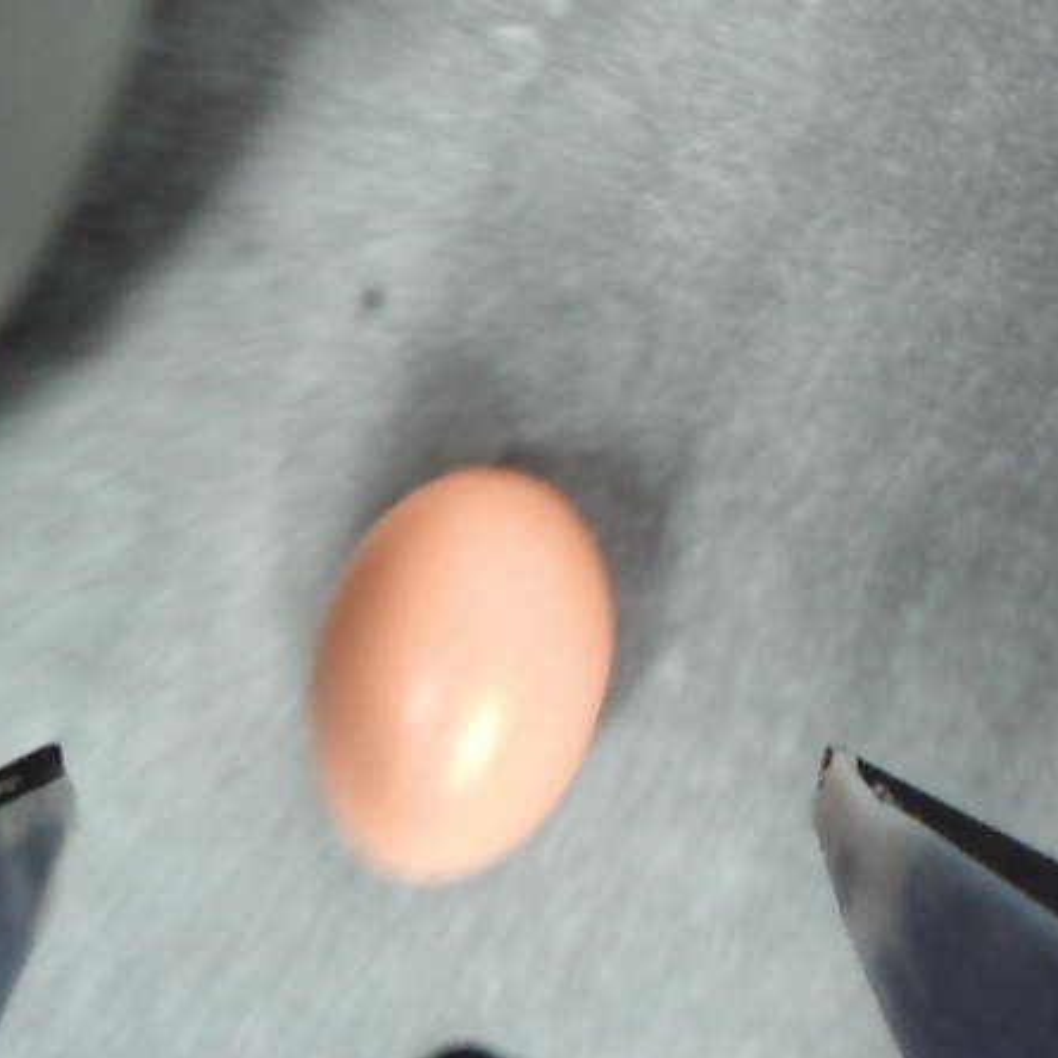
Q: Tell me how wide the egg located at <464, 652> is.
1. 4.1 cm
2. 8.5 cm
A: 1
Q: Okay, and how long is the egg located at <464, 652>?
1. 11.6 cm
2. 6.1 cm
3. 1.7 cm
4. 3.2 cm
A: 2
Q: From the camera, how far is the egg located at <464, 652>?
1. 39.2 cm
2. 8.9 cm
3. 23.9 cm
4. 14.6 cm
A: 4
